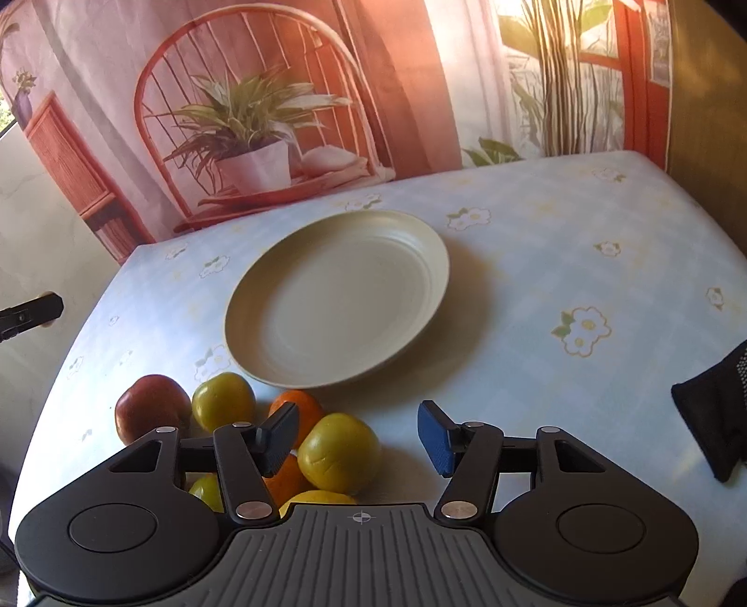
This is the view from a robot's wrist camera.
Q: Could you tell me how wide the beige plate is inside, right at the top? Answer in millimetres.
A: 186 mm
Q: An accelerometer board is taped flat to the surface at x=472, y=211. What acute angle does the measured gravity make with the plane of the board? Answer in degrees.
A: 90 degrees
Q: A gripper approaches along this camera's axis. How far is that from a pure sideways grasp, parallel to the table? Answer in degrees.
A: 44 degrees
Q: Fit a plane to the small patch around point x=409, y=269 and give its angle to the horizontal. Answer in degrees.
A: 13 degrees
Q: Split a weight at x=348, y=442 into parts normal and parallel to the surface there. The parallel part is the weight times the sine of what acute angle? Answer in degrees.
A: 34 degrees
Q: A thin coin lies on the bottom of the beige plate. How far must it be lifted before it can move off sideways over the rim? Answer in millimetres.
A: 22 mm
